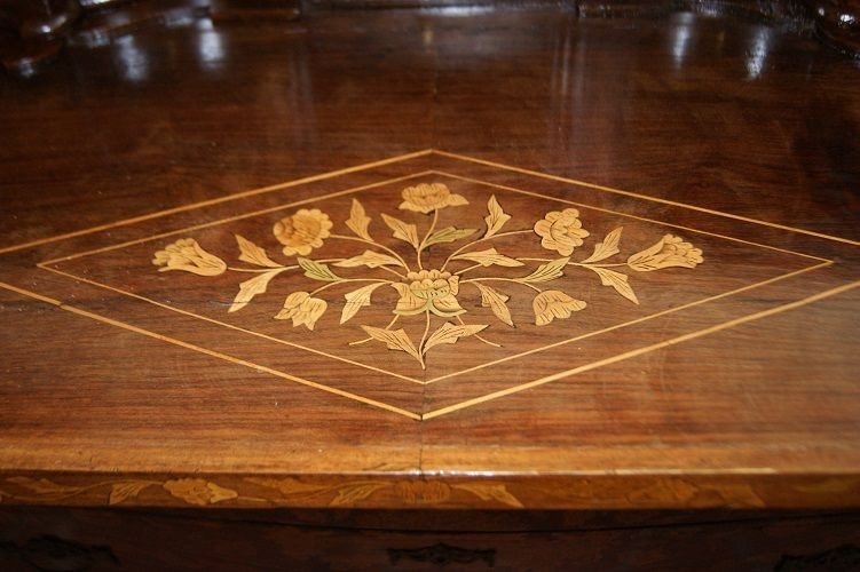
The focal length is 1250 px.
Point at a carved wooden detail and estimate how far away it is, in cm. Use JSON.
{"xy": [442, 555], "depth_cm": 80.6}
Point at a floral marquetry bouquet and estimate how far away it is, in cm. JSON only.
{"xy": [423, 279], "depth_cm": 82.2}
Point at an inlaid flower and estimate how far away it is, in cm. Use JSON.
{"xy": [198, 491], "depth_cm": 71.6}
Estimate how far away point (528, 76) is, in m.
1.042
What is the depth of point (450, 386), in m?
0.746
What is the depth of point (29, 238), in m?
0.869
